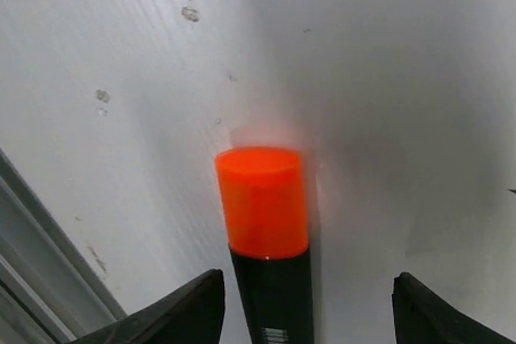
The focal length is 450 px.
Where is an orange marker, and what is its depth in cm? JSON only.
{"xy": [260, 178], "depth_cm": 12.9}
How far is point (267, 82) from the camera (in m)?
0.127
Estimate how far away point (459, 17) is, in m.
0.114
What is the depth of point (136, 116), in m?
0.137
